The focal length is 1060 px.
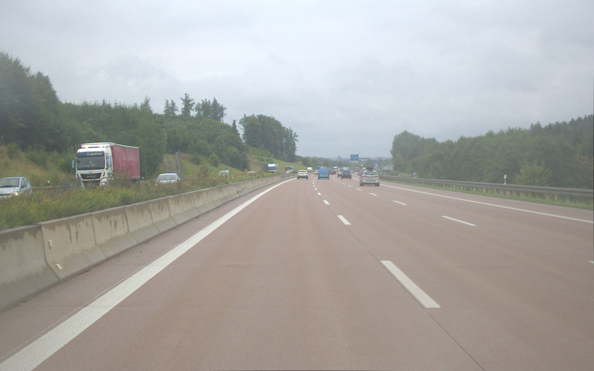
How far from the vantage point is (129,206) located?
20971 millimetres

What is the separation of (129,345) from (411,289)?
5.21m

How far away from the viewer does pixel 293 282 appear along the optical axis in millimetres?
14339

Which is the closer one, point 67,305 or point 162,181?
point 67,305

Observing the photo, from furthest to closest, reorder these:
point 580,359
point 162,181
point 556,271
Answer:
point 162,181
point 556,271
point 580,359

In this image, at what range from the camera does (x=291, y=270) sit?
1615 cm

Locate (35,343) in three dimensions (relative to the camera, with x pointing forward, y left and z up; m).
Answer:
(9.23, 2.26, -1.40)

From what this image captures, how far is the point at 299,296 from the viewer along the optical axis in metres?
12.7

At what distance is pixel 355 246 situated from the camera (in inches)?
822

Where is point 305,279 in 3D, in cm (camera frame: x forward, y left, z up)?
(1472, -14, -135)

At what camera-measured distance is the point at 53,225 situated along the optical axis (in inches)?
551

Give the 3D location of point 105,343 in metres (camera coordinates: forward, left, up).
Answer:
(9.27, 1.66, -1.40)

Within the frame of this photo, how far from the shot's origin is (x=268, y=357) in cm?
861

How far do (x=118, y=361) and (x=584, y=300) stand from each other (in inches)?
247

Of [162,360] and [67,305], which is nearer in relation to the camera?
[162,360]

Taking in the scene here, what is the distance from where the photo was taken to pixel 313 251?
19.5 metres

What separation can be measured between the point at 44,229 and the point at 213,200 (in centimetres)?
2486

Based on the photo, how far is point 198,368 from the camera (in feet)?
26.1

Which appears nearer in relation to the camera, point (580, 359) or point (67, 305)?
point (580, 359)

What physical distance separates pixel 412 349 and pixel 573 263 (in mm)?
9274

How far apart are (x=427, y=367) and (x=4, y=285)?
5.29 meters

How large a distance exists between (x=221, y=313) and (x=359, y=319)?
4.92 feet

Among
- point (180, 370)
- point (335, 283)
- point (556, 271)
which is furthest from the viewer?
point (556, 271)
